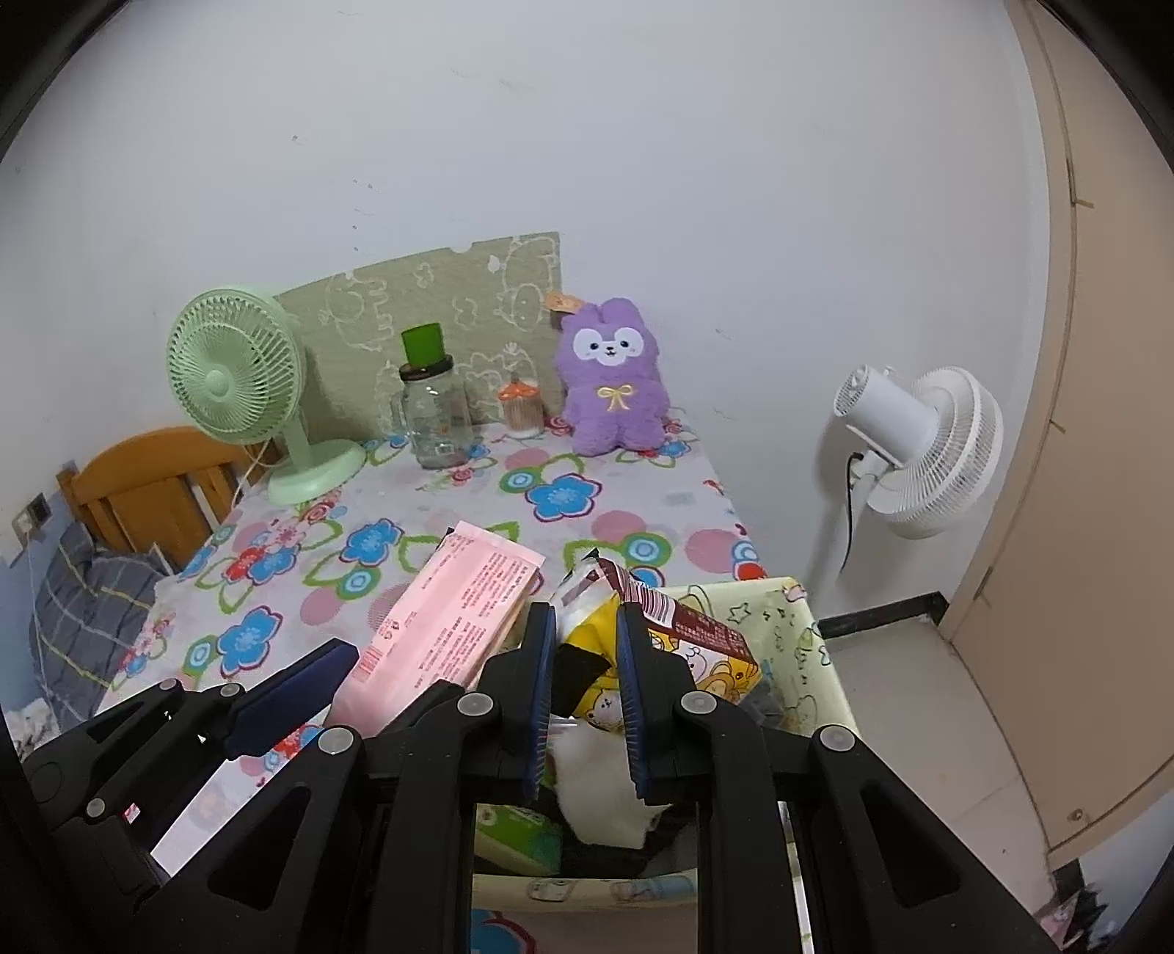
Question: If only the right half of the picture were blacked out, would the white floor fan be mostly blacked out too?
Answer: yes

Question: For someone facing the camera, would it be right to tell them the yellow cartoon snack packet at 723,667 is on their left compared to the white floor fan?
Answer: no

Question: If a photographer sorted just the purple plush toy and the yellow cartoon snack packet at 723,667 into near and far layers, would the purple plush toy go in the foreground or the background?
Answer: the background

